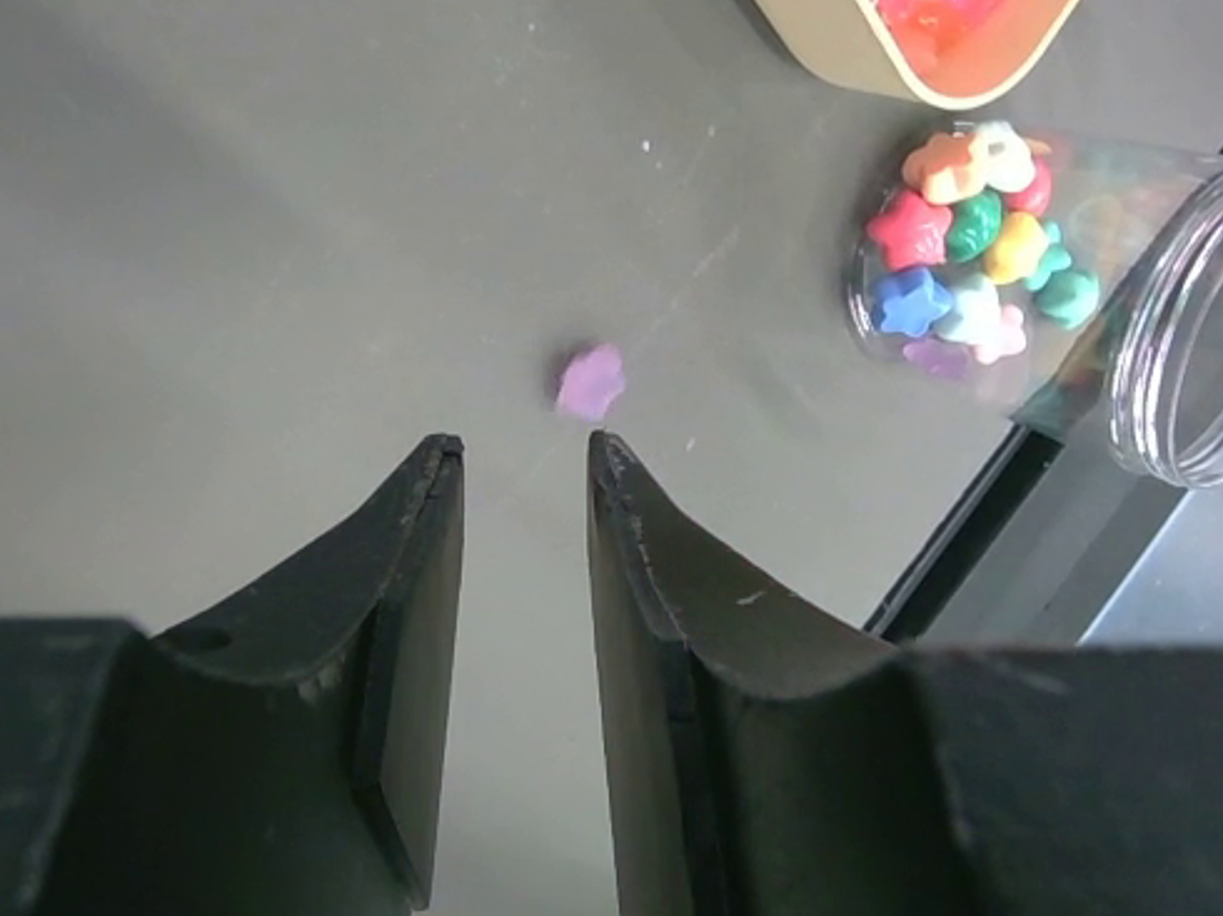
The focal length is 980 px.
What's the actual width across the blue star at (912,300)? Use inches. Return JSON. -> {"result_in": 0.9}
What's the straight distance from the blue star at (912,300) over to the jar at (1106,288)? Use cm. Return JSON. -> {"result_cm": 5.6}
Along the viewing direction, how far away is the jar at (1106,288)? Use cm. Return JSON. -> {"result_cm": 24.2}
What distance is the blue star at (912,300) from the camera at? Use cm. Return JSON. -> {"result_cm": 28.9}
